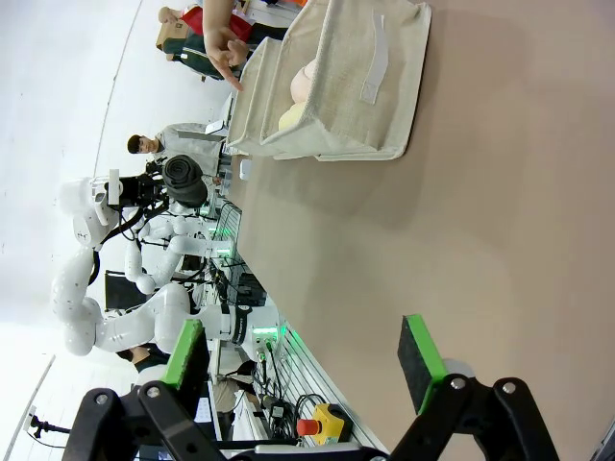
How far away does the emergency-stop box seen at <325, 421> sit from the point where this was shot? Measure in centimetres. -> 65.0
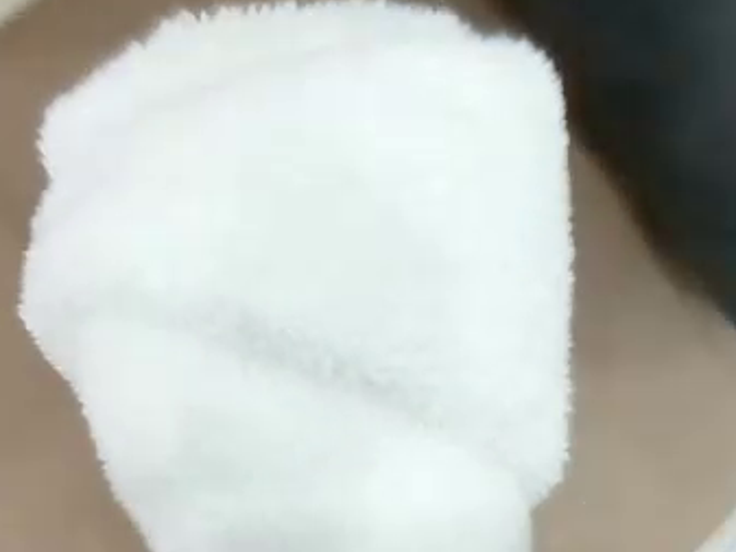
How far away does the white towel seen at <319, 404> sit from the point where this was shot? Measure in centimetres. -> 9.0
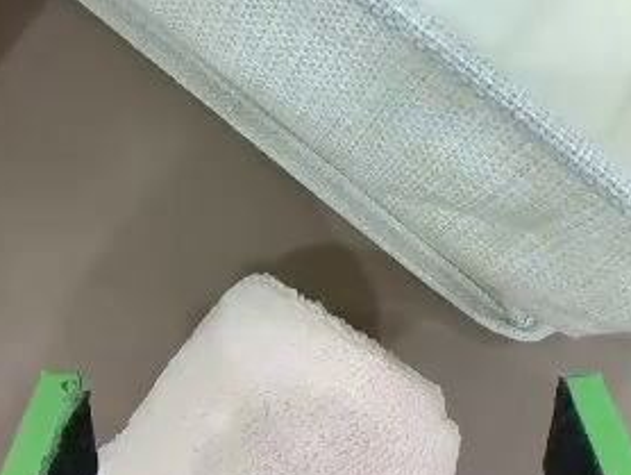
How far away does point <121, 157> sit from the point where this was shot? Measure in centimetres. -> 24.2
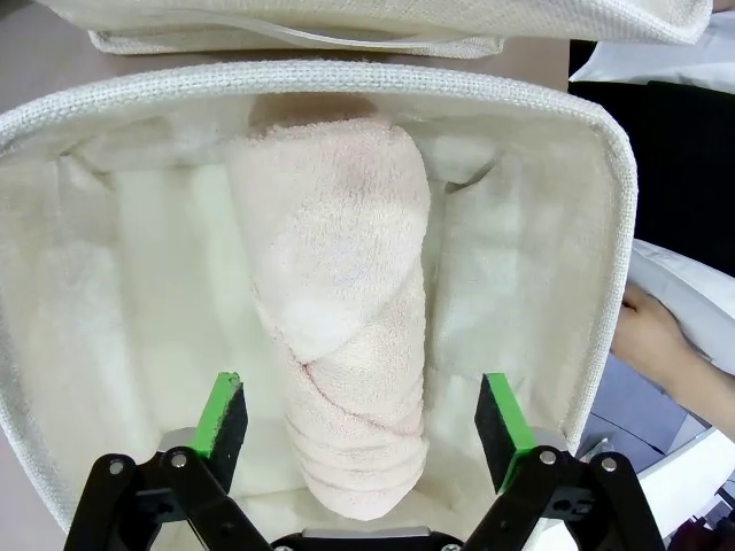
How far away does the pink towel seen at <333, 286> sit from the point where this was shot? Measure in centimetres. -> 14.8
